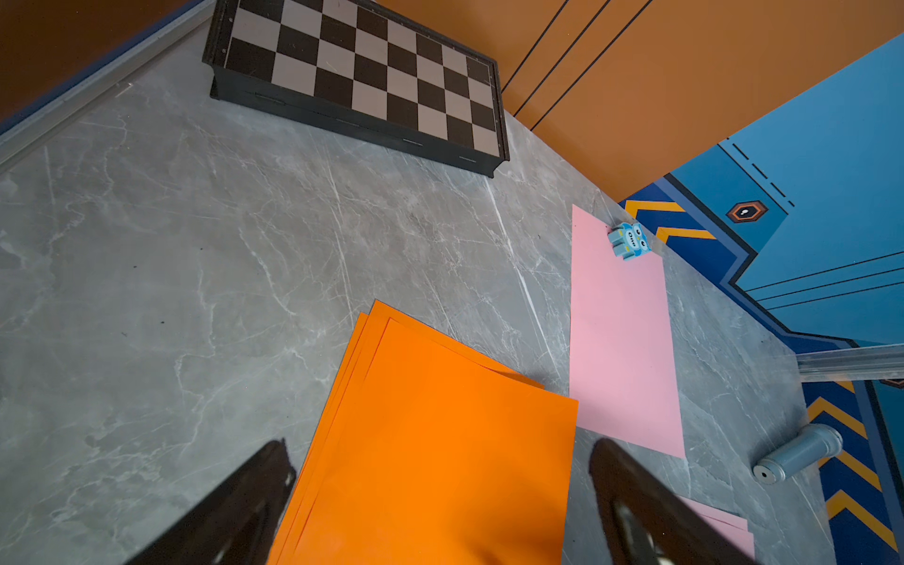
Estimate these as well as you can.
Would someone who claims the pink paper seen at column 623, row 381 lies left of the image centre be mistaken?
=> yes
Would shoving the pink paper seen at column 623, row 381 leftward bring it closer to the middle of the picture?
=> yes
